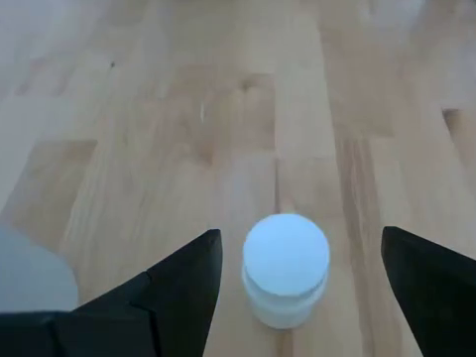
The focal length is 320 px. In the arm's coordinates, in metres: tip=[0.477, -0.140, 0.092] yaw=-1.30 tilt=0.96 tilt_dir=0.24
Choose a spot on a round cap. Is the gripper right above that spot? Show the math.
Round cap: pixel (286, 247)
Spot straight below the gripper: (293, 261)
Error right in the image ≈ -0.003 m
Error up in the image ≈ 0.006 m
Image right, in the arm's axes = (cos(yaw), sin(yaw)) = (cos(-1.30), sin(-1.30)) = (0.267, -0.964)
Image up, in the arm's axes = (-sin(yaw), cos(yaw)) = (0.964, 0.267)
Move = error right × image right + error up × image up = -0.003 × (0.267, -0.964) + 0.006 × (0.964, 0.267) = (0.005, 0.004) m
New position = tip + move = (0.477, -0.140) + (0.005, 0.004) = (0.482, -0.136) m
Length of the move = √(0.005² + 0.004²) = 0.006 m
Lined up (within 0.02 m)? 0.006 < 0.02, so yes
